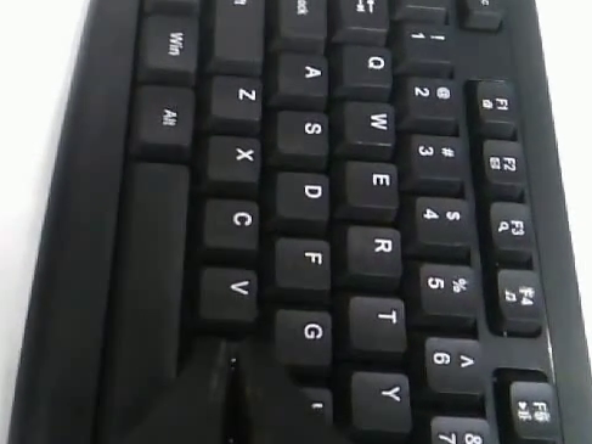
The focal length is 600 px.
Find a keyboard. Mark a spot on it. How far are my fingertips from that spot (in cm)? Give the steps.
Where the fingertips would meet: pixel (233, 413), depth ≈ 12.0 cm
Keyboard: pixel (311, 138), depth ≈ 16.8 cm
Ahead = object depth − fingertip depth = 16.8 − 12.0 = 4.8 cm
Right of the fingertips ≈ 2.3 cm
Down from the fingertips ≈ -6.4 cm
Distance = √(ahead² + right² + down²) = √(4.8² + 2.3² + (-6.4)²) = 8.3 cm
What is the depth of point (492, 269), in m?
0.16
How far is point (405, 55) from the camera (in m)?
0.18
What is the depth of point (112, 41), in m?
0.18
